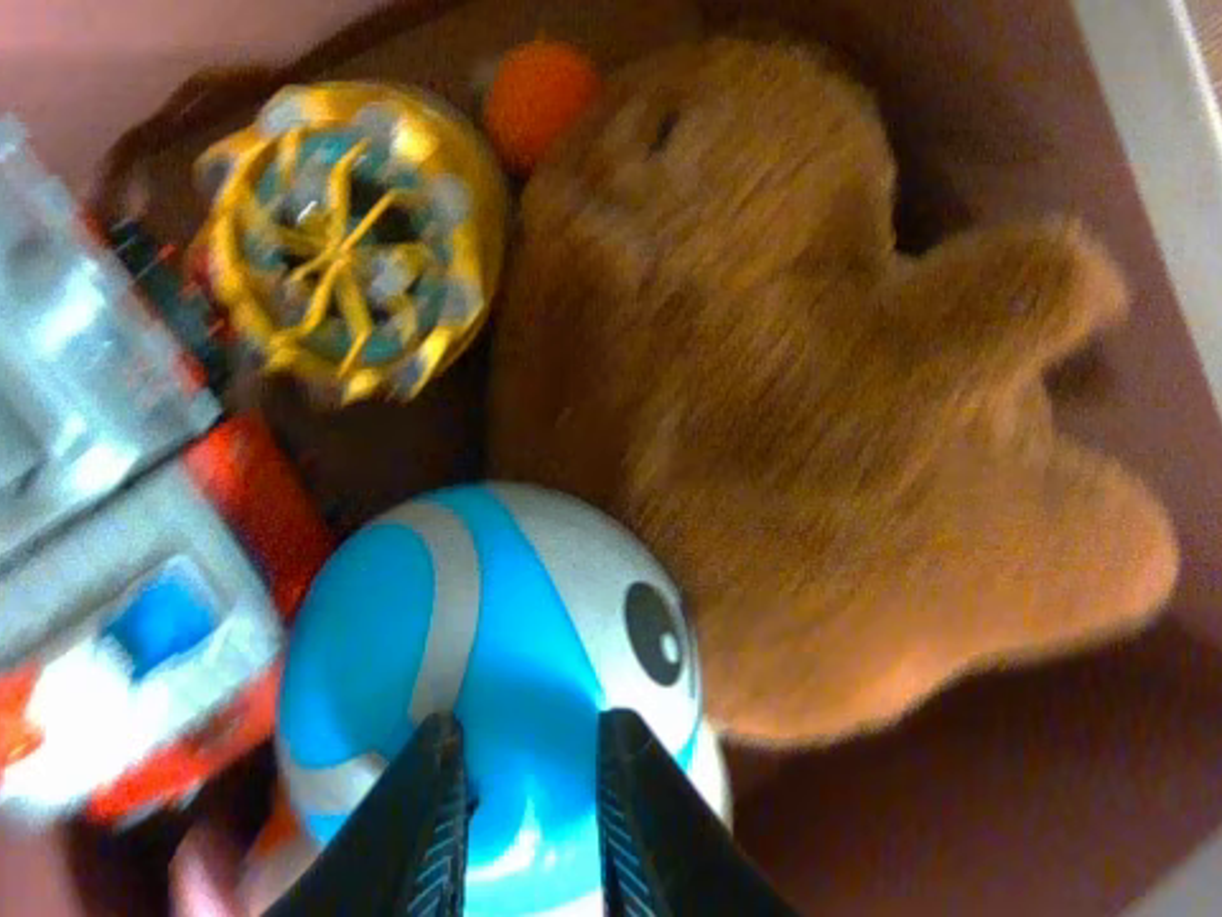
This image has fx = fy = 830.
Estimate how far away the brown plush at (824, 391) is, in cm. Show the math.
Physical size ≈ 10.8 cm
Opposite edges: (584, 114), (1053, 654)
Size in the image = √((1053 − 584)² + (654 − 114)²) = 715 px
Distance from the camera = focal length × physical size / size in the image = 830 × 10.8 / 715 = 12.5 cm
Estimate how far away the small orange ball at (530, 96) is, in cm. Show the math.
Physical size ≈ 2.3 cm
Opposite edges: (494, 141), (572, 47)
Size in the image = √((572 − 494)² + (141 − 47)²) = 122 px
Distance from the camera = focal length × physical size / size in the image = 830 × 2.3 / 122 = 15.6 cm
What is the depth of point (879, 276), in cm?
11.9
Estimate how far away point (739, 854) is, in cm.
6.2
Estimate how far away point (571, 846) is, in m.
0.093
